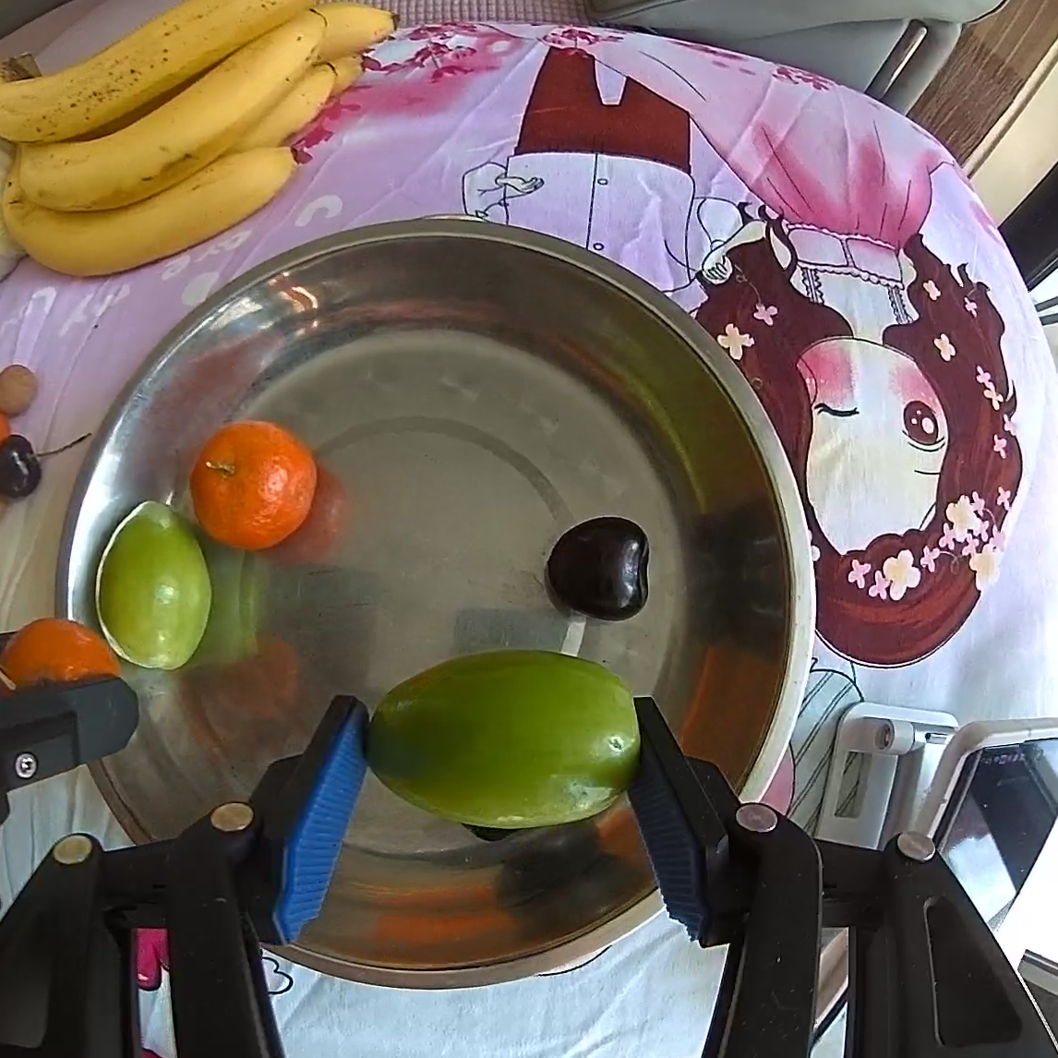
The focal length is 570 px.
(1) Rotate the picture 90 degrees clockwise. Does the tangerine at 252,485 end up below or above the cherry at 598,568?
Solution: Above
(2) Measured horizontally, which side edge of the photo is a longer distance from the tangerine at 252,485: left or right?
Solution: Right
